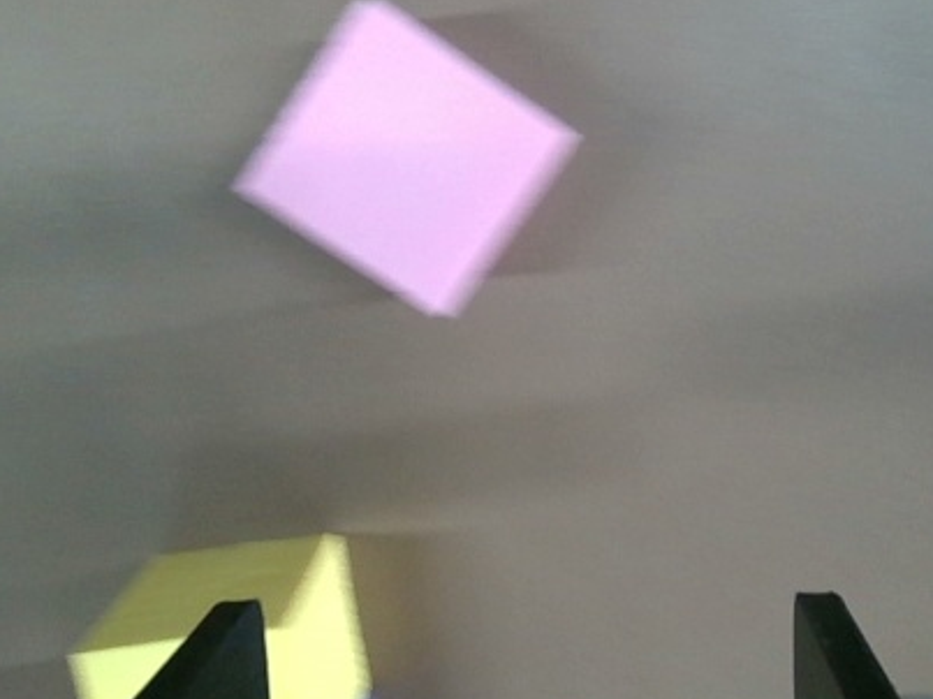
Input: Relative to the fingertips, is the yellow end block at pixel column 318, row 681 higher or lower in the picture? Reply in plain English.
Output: The yellow end block at pixel column 318, row 681 is lower in the picture.
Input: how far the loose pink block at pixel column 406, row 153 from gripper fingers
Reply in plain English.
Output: Measured at the fingertips, my distance to the loose pink block at pixel column 406, row 153 is 120 mm.
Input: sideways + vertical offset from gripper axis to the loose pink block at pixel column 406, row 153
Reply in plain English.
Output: To line the gripper up with the loose pink block at pixel column 406, row 153 in its own frame, it should move 36 mm to the left and 85 mm up.
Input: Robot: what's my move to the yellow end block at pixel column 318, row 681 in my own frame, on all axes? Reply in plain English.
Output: I can touch the yellow end block at pixel column 318, row 681 with my fingertips by moving 75 mm to the left, 80 mm down and 112 mm forward.
